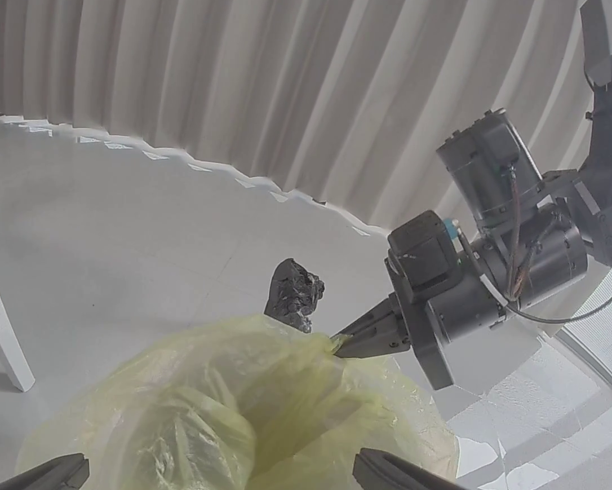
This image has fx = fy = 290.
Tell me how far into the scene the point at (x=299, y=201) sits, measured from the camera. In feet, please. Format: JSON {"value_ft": 4.3}
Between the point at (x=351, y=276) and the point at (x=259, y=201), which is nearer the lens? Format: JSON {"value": "point at (x=351, y=276)"}
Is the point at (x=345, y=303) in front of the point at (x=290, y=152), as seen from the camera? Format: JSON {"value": true}
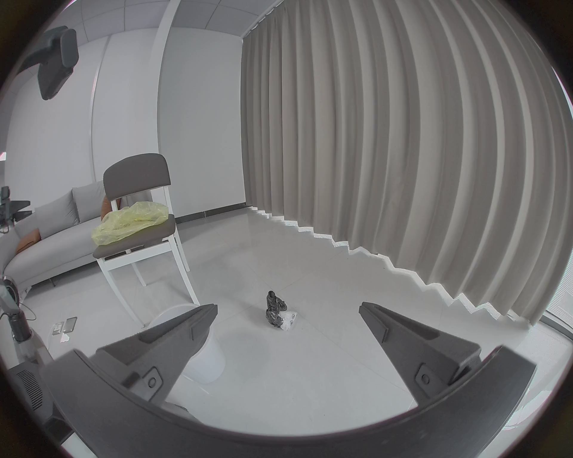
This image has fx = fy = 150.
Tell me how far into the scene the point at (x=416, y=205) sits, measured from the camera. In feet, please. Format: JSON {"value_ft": 2.4}
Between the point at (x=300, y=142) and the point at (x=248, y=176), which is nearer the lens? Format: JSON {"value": "point at (x=300, y=142)"}
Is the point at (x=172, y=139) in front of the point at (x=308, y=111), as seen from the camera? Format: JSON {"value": false}
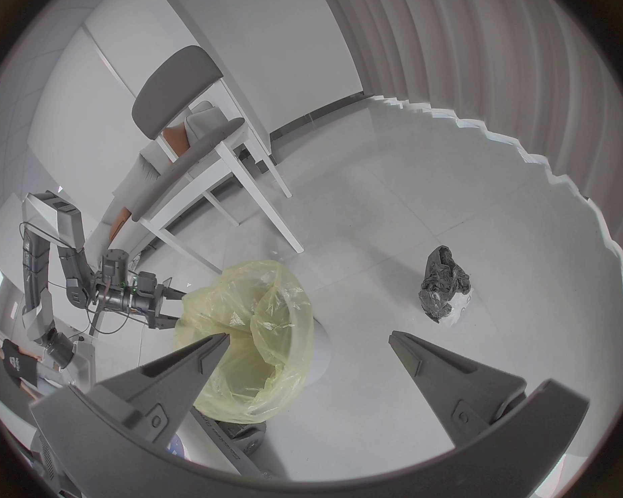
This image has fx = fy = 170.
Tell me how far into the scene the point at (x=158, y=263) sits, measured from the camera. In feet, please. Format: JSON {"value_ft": 4.0}
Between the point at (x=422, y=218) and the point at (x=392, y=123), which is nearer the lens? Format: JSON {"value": "point at (x=422, y=218)"}
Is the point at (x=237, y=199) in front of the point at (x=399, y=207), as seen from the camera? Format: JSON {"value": false}
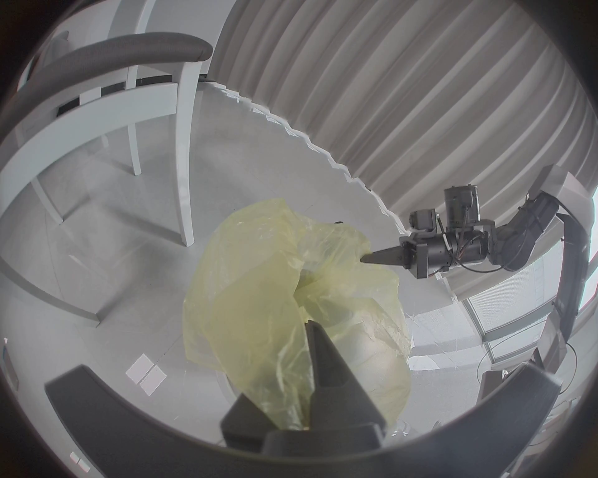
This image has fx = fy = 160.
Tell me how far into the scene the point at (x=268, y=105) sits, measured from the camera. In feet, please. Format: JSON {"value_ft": 3.7}
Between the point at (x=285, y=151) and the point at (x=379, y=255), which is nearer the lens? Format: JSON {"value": "point at (x=379, y=255)"}
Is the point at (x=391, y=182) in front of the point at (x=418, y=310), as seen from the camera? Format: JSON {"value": false}
